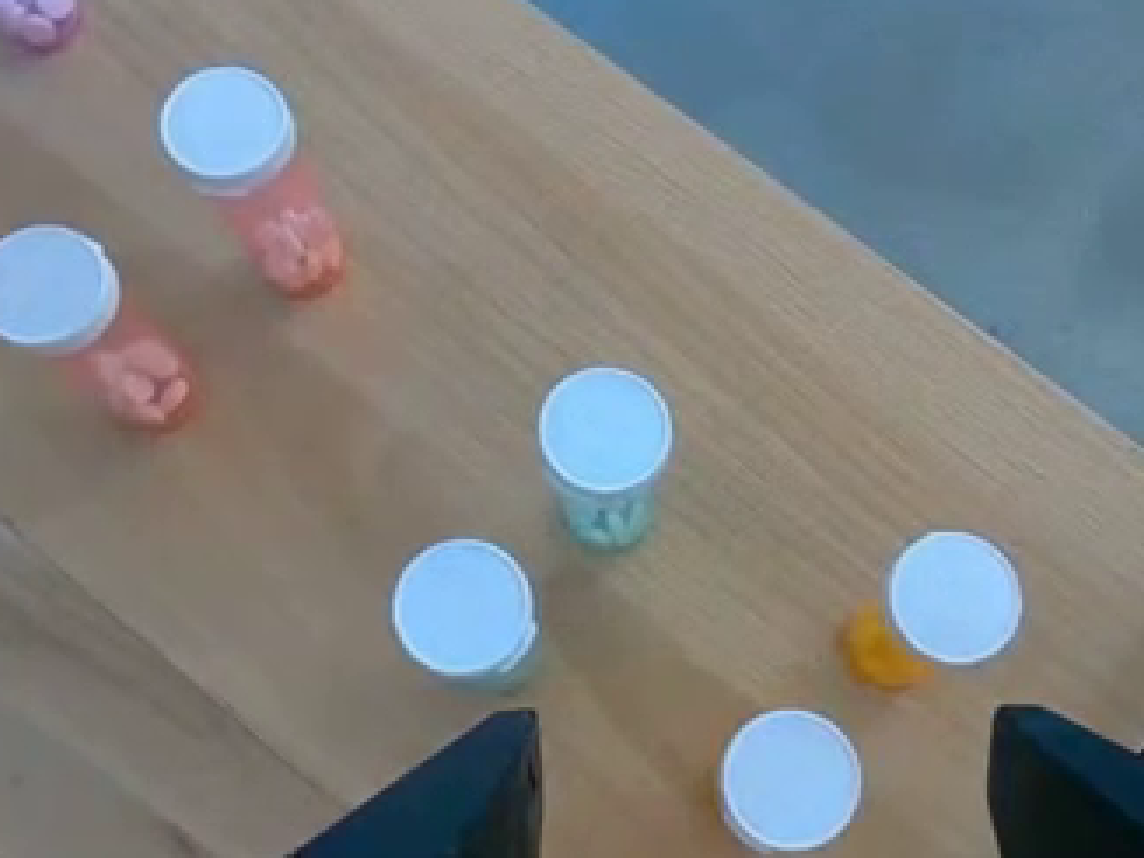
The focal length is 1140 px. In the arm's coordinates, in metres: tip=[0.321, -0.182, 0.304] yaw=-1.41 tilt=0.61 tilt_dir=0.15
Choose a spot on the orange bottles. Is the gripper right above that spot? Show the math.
Orange bottles: pixel (788, 779)
Going straight down, the gripper lands at: (729, 802)
Error right in the picture: about 0.012 m
Error up in the picture: about 0.004 m
Picture right, in the arm's axes = (cos(yaw), sin(yaw)) = (cos(-1.41), sin(-1.41)) = (0.160, -0.987)
Picture up, in the arm's axes = (-sin(yaw), cos(yaw)) = (0.987, 0.160)
Move = error right * picture right + error up * picture up = 0.012 * (0.160, -0.987) + 0.004 * (0.987, 0.160) = (0.006, -0.011) m
New position = tip + move = (0.321, -0.182) + (0.006, -0.011) = (0.327, -0.193) m
Length of the move = sqrt(0.006^2 + (-0.011)^2) = 0.013 m
Lined up (within 0.02 m)? 0.013 < 0.02, so yes
